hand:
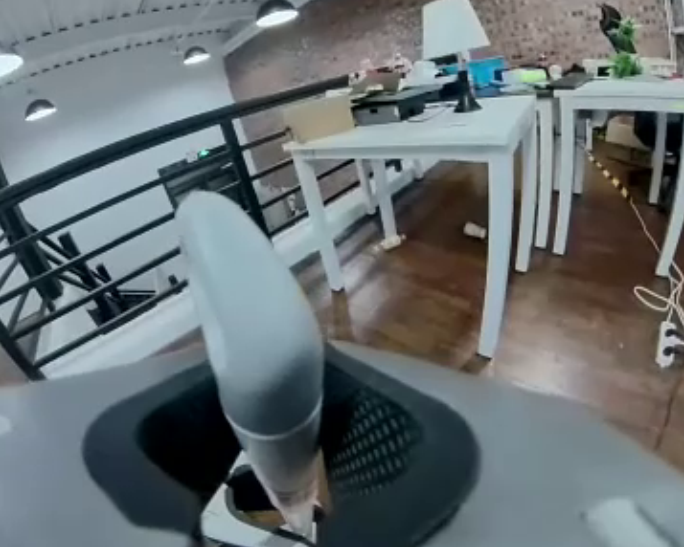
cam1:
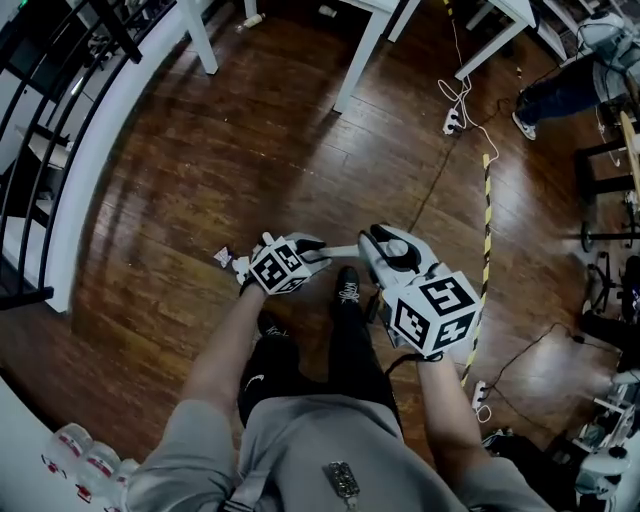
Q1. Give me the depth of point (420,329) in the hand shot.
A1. About 1.20 m.

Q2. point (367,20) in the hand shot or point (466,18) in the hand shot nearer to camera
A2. Point (466,18) in the hand shot, it seems.

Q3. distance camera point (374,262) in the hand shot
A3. Somewhere near 1.63 m.

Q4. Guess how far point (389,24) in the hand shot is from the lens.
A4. Close to 2.87 m.

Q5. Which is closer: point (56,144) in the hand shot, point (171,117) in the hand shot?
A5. Point (56,144) in the hand shot, I think.

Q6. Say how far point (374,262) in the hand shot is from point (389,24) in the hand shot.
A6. The distance is about 3.37 m.

